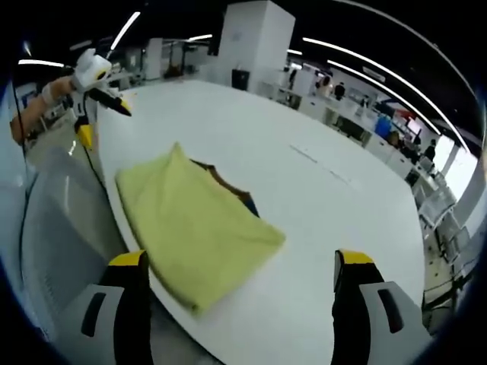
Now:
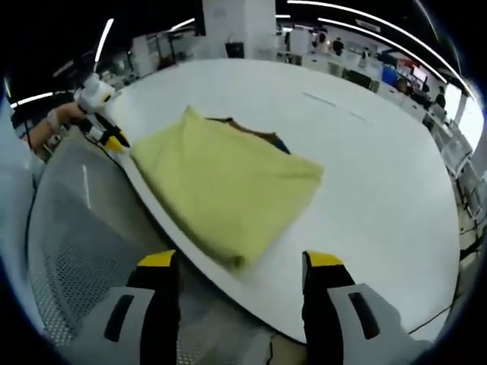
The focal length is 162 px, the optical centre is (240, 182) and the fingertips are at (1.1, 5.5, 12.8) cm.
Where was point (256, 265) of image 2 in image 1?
[210, 310]
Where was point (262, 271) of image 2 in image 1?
[214, 315]
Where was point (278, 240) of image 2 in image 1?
[232, 294]
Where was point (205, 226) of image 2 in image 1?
[170, 270]
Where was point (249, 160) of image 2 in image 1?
[219, 217]
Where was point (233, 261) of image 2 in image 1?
[190, 304]
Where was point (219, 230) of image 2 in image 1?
[181, 276]
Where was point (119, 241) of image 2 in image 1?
[96, 260]
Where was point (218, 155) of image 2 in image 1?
[193, 206]
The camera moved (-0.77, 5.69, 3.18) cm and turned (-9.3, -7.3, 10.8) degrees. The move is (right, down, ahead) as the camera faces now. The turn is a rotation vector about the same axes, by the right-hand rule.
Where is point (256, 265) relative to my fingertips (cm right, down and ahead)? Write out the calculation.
Match in image 1: (210, 310)
Lens distortion: too large to triangulate
Estimated depth ≈ 16.6 cm
Right of the camera ≈ 1.8 cm
Down from the camera ≈ 9.4 cm
From the fingertips = (right, down, depth) − fingertips = (1.8, 9.4, 16.6) − (1.1, 5.5, 12.8) = (0.7, 3.9, 3.8) cm
If I closed now, would that point be between the fingertips? no
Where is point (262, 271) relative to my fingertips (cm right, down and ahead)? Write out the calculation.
Match in image 1: (214, 315)
Lens distortion: too large to triangulate
Estimated depth ≈ 16.1 cm
Right of the camera ≈ 2.4 cm
Down from the camera ≈ 10.0 cm
From the fingertips = (right, down, depth) − fingertips = (2.4, 10.0, 16.1) − (1.1, 5.5, 12.8) = (1.3, 4.5, 3.3) cm
If I closed now, would that point be between the fingertips? no
